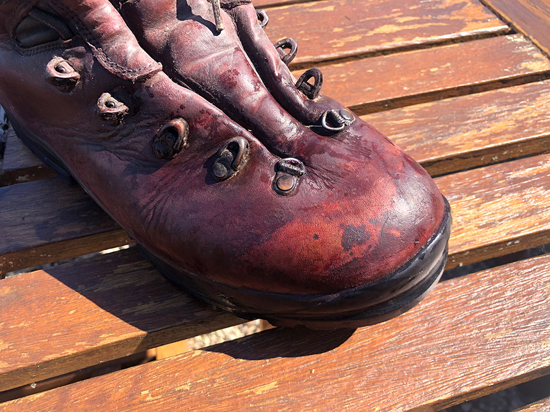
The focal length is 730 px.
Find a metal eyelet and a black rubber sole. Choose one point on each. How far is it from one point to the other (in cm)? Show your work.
Metal eyelet: pixel (230, 158), depth ≈ 34.1 cm
Black rubber sole: pixel (295, 307), depth ≈ 34.2 cm
Gap in the image plane ≈ 7.6 cm
Depth gap = 34.2 - 34.1 = 0.1 cm
Total distance = sqrt(gap in the image plane^2 + depth gap^2) = sqrt(7.6^2 + 0.1^2) = 7.6 cm
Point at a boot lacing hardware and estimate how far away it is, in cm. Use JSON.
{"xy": [287, 176], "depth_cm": 33.8}
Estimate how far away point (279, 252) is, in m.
0.331
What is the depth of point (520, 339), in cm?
38.1
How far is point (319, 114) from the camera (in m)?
0.361
